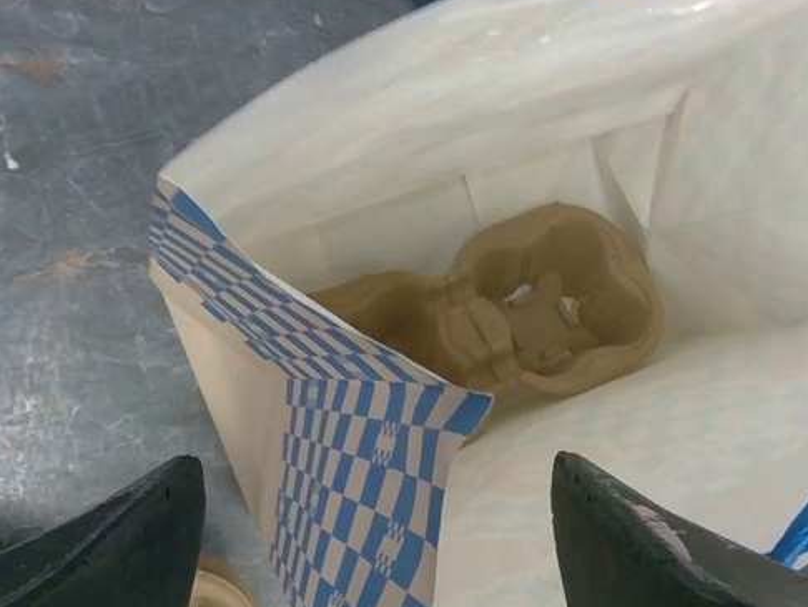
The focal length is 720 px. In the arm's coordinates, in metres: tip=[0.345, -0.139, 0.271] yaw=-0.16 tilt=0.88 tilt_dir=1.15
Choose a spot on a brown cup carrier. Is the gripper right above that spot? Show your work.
Brown cup carrier: pixel (499, 315)
Going straight down, the gripper lands at: (245, 400)
Offset right in the picture ≈ 0.131 m
Offset up in the picture ≈ 0.043 m
Picture right, in the arm's axes = (cos(yaw), sin(yaw)) = (cos(-0.16), sin(-0.16)) = (0.987, -0.159)
Picture up, in the arm's axes = (-sin(yaw), cos(yaw)) = (0.159, 0.987)
Move = offset right × picture right + offset up × picture up = 0.131 × (0.987, -0.159) + 0.043 × (0.159, 0.987) = (0.136, 0.022) m
Target = tip + move = (0.345, -0.139) + (0.136, 0.022) = (0.481, -0.117) m
Distance to move = √(0.136² + 0.022²) = 0.138 m
Lined up (within 0.02 m)? 0.138 ≥ 0.02, so no
